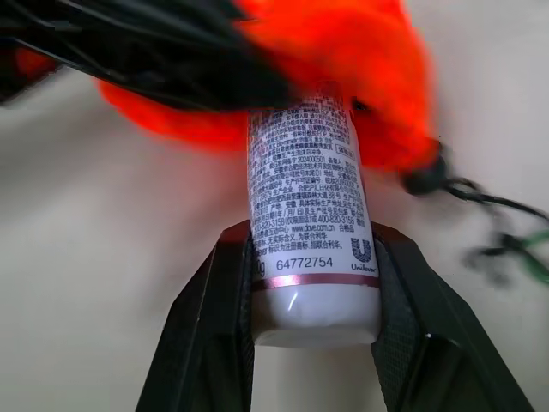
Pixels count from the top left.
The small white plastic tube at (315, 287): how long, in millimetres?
Around 58 mm.
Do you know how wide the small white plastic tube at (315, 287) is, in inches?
Around 1.1 in.
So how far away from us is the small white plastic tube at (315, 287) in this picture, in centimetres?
Around 6.6 cm.
